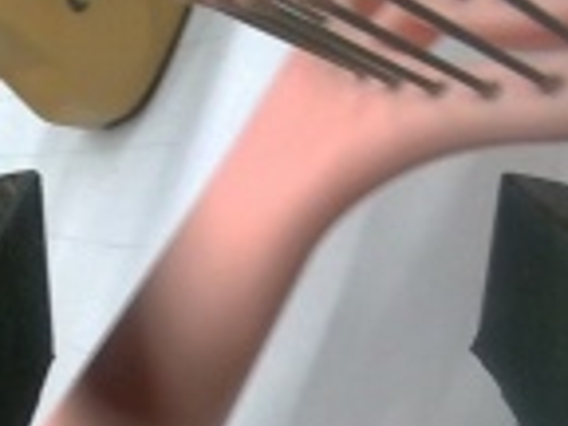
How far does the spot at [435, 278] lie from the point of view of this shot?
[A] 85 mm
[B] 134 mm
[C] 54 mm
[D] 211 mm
[B]
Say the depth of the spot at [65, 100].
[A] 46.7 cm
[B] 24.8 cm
[B]
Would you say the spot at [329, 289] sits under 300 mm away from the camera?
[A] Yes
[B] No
[A]
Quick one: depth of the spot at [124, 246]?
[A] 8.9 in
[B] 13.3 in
[A]
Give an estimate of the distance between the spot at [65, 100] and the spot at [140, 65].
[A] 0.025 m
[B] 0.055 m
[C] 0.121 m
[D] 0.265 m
[A]
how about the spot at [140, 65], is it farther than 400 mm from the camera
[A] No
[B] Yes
[A]
